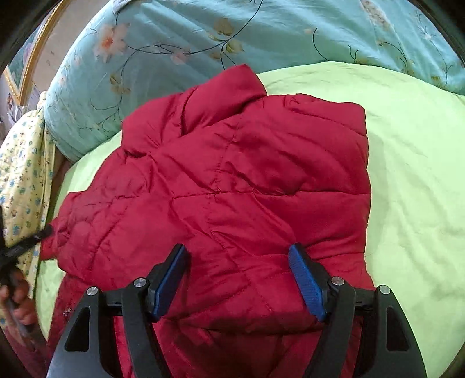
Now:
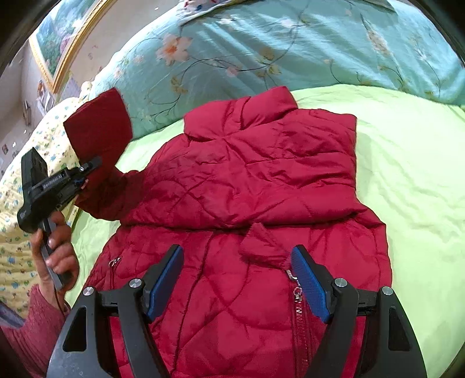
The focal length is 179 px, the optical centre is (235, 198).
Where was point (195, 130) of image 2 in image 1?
[130, 142]
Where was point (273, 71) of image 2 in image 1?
[233, 49]
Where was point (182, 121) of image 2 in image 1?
hidden
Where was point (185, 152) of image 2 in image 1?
[107, 180]
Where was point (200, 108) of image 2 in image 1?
[138, 111]
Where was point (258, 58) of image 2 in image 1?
[212, 34]
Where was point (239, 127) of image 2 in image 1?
[179, 133]
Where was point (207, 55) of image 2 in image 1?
[147, 41]
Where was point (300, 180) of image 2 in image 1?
[262, 246]
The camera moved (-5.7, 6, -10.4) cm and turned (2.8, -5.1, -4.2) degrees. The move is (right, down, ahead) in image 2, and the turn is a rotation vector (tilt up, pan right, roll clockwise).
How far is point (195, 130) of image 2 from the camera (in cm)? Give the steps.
Match in image 1: (130, 142)
Lens distortion: too large to triangulate
Depth by eye ≈ 37.7 cm
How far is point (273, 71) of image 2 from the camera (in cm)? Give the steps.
Match in image 1: (233, 49)
Lens distortion: too large to triangulate
Depth by eye ≈ 34.9 cm
